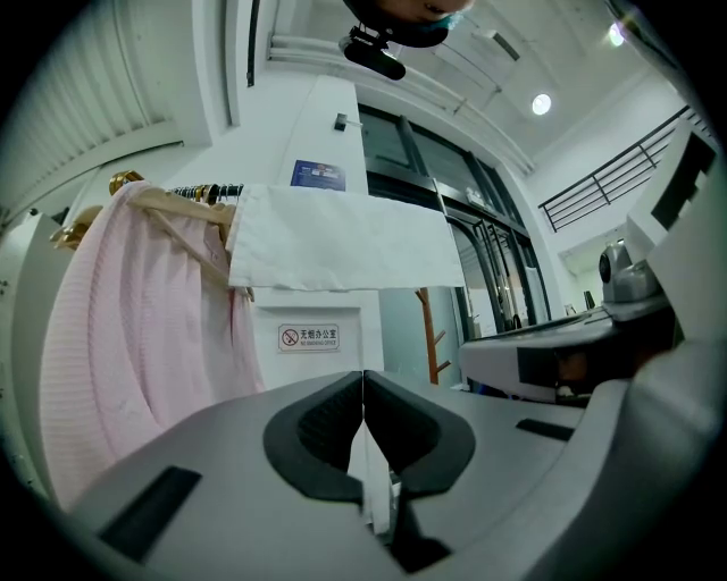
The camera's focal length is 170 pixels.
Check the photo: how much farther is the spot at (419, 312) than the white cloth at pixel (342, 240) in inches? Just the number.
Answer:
40.1
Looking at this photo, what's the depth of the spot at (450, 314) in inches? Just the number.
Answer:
56.5
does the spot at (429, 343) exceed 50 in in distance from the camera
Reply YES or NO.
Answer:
NO
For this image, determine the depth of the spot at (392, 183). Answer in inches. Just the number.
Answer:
63.5
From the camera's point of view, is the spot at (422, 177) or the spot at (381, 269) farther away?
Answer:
spot at (422, 177)
